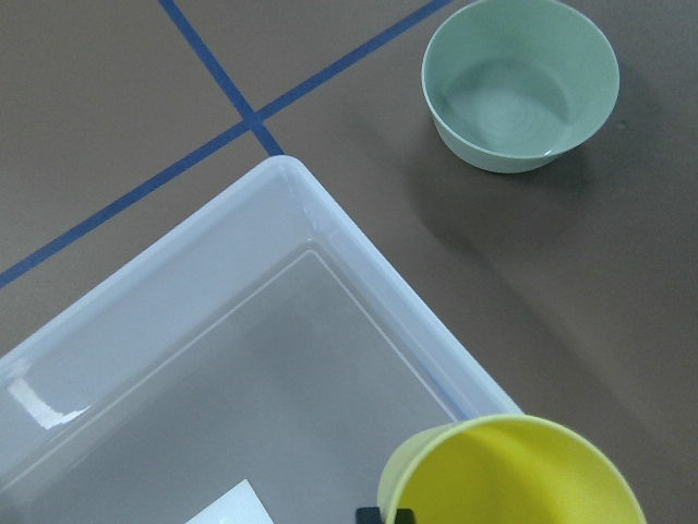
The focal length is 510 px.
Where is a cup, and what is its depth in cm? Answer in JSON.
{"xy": [514, 475], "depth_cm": 21.2}
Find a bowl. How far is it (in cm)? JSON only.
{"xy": [520, 81], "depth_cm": 35.8}
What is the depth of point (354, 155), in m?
0.35
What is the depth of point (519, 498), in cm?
21.4
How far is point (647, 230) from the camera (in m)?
0.32
